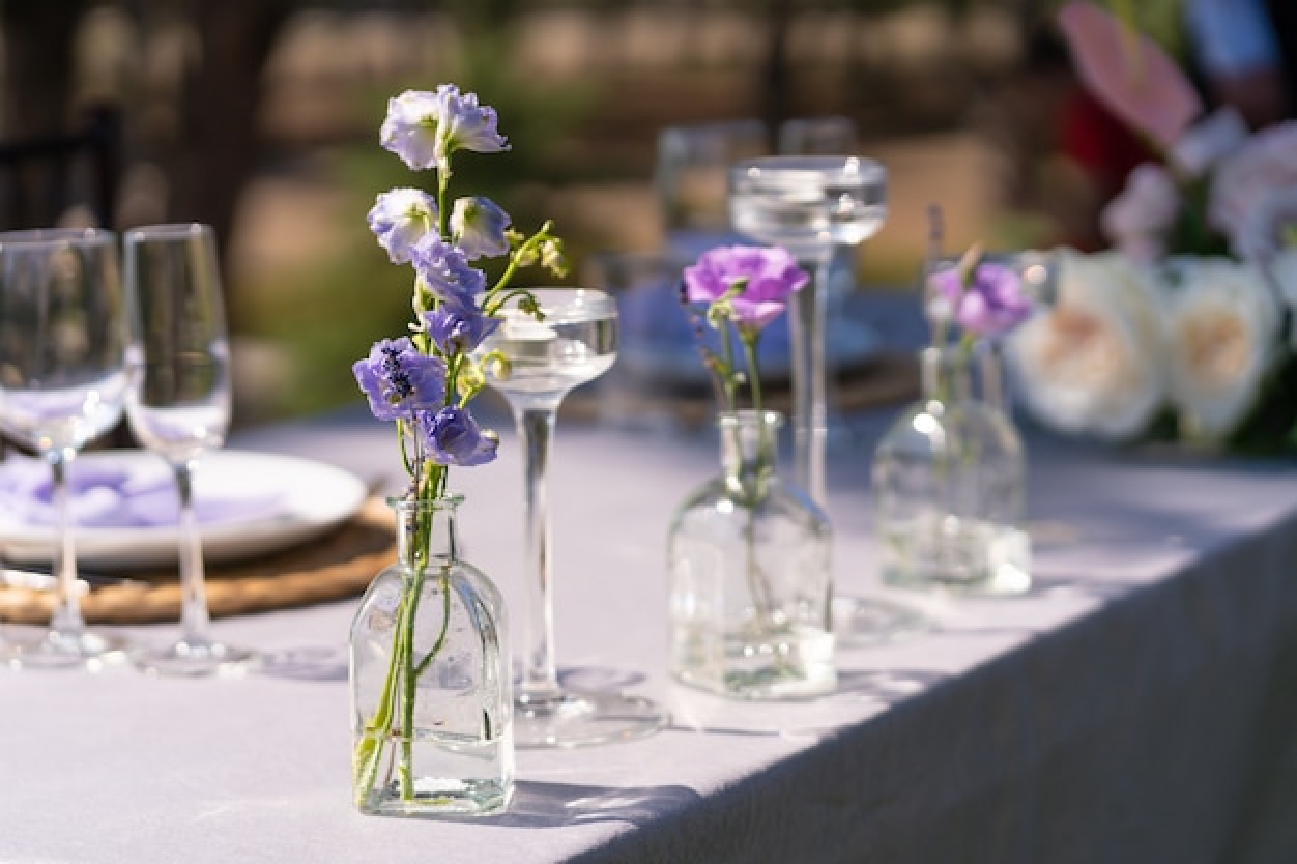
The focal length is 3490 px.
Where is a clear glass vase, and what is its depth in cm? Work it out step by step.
Location: (429, 678)
Opposite edges: (425, 504), (434, 815)
Apparent span = √((434 - 425)² + (815 - 504)²) = 311 px
Physical span ≈ 11.8 cm
Distance from the camera = focal length · physical span / apparent span = 3490 · 11.8 / 311 = 132.4 cm
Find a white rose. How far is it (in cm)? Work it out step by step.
Location: (1092, 351)
Opposite edges: (1082, 434), (1107, 253)
Apparent span = √((1107 - 1082)² + (434 - 253)²) = 183 px
Physical span ≈ 10.8 cm
Distance from the camera = focal length · physical span / apparent span = 3490 · 10.8 / 183 = 206.0 cm
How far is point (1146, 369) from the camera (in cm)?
206.3
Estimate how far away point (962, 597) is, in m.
1.685
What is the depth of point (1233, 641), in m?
1.779
